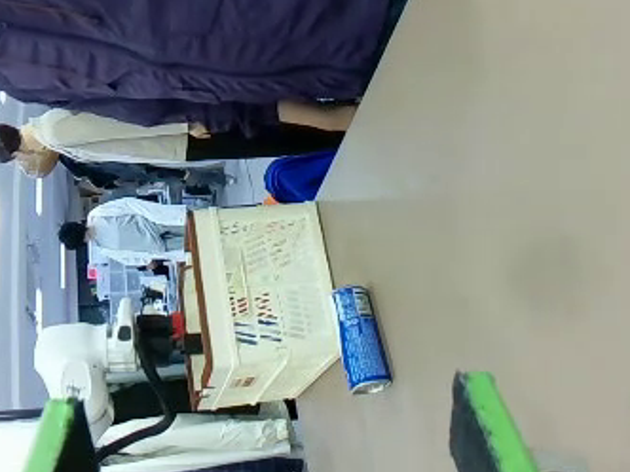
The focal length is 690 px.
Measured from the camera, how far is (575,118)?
0.446 m

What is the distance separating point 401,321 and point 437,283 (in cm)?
11.6

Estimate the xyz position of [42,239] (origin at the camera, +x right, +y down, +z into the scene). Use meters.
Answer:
(-2.680, 0.063, 6.380)

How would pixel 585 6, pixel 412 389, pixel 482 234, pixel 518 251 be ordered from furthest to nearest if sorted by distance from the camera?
1. pixel 412 389
2. pixel 482 234
3. pixel 518 251
4. pixel 585 6

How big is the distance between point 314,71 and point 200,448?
60.69 inches

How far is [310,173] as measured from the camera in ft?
6.002

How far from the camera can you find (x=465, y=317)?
63.7 cm

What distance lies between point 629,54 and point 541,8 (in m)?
0.101

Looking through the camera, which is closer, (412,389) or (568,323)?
(568,323)

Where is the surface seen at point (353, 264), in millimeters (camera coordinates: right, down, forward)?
(53, 39, 933)

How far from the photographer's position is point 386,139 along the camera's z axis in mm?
784

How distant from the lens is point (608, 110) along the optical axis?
0.412 m

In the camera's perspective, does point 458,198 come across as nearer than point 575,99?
No

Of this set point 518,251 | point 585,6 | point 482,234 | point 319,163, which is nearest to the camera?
point 585,6

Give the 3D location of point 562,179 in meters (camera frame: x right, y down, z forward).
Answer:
(0.179, -0.039, 0.470)

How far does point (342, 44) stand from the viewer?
83.2cm

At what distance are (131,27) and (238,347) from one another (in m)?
0.467

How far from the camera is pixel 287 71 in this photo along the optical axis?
86.4 centimetres

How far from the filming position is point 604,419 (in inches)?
17.27

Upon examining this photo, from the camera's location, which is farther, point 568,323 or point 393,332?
point 393,332

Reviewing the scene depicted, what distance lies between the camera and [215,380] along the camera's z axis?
3.324 ft

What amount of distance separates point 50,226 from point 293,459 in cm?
506.8

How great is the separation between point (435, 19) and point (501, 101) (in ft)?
0.449
